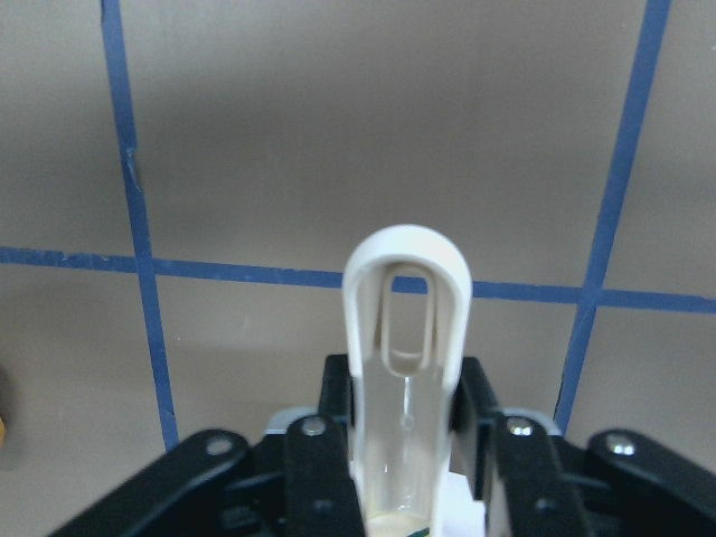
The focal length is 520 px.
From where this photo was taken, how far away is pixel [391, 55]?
Roughly 23.7 centimeters.

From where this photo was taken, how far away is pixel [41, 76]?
Roughly 25.6 centimeters.

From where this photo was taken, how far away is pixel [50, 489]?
Roughly 35.1 centimeters.

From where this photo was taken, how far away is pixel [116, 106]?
Roughly 25.7 centimeters.

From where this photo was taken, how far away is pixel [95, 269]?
Roughly 29.0 centimeters.

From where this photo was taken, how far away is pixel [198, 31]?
Roughly 24.1 centimeters.

